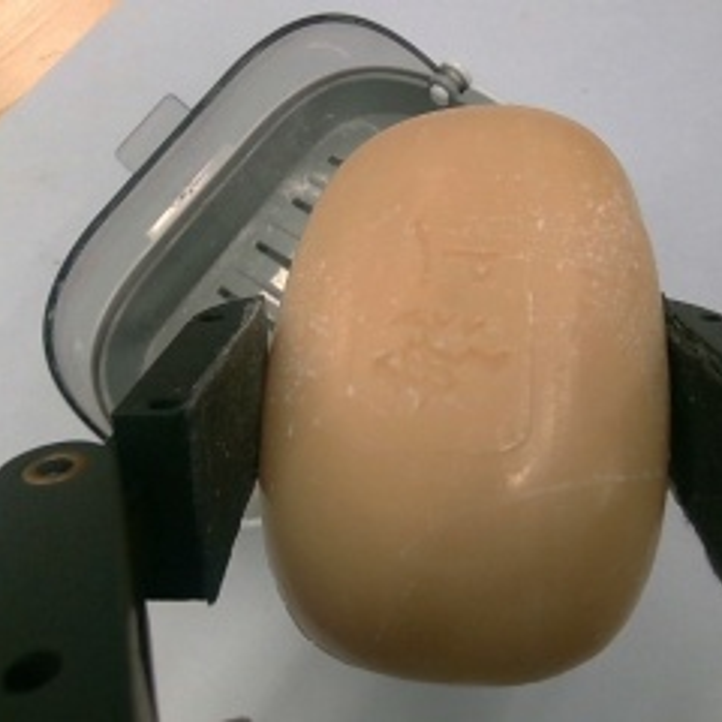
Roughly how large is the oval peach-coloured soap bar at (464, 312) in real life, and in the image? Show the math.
Actual size ≈ 8.3 cm
Edges: (464, 109), (464, 681)
Apparent size = 681 − 109 = 572 px
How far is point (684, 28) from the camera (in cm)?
22.2
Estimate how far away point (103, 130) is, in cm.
22.3
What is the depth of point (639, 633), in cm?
18.4
